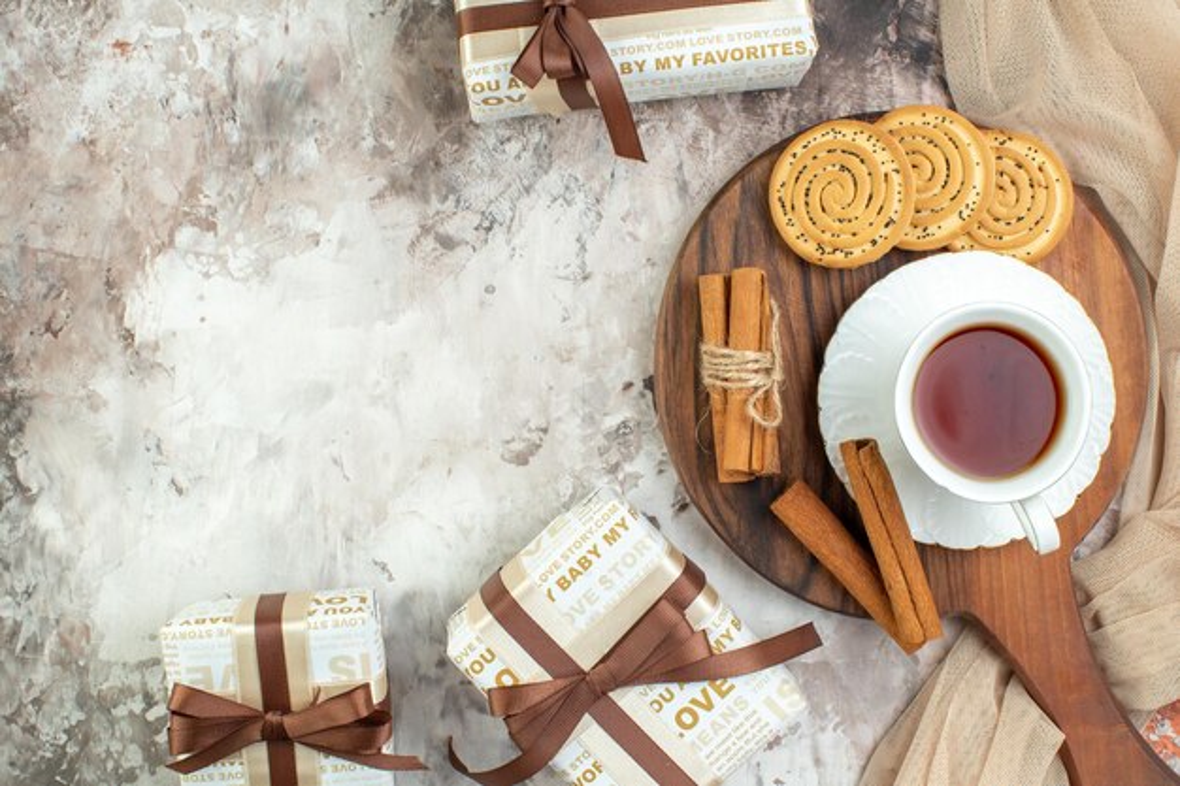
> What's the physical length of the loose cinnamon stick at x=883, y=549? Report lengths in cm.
10.3cm
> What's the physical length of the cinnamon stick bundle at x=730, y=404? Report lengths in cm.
10.0cm
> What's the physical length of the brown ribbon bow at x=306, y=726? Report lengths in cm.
12.5cm
